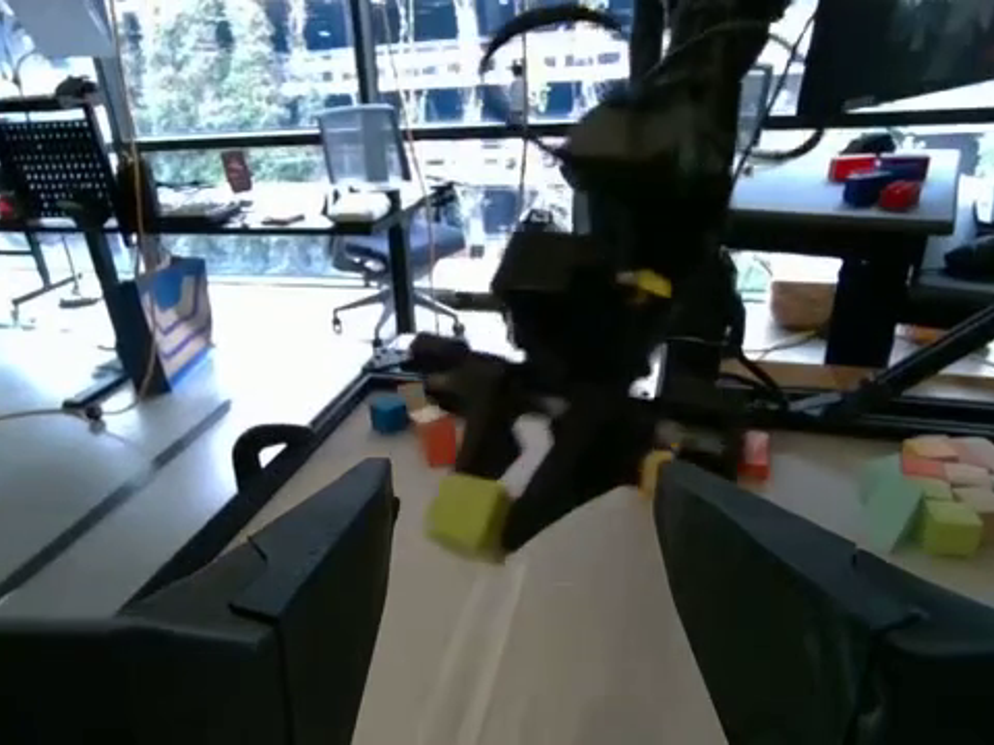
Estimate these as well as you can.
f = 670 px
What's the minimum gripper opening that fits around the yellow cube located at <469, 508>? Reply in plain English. Maybe 3.5 cm.
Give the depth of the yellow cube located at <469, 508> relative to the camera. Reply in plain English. It's about 30.1 cm away.
